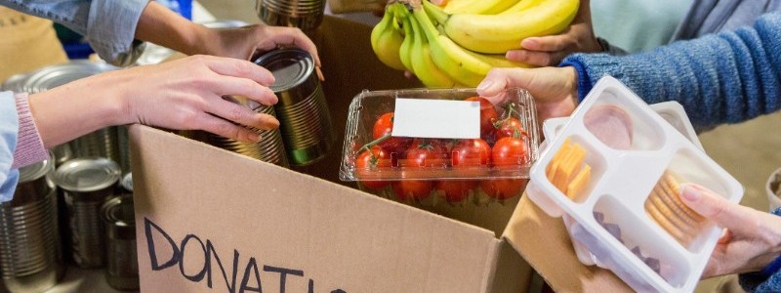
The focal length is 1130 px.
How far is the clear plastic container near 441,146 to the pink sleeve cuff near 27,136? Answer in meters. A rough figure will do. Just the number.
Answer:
0.38
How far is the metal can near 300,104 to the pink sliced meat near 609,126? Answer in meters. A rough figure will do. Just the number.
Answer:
0.34
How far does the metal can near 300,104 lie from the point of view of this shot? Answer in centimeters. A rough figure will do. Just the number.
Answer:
118
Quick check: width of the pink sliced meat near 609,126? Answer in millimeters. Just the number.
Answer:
46
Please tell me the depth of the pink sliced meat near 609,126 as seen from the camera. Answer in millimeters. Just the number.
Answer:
1001
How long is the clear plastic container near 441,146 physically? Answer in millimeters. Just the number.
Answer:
186
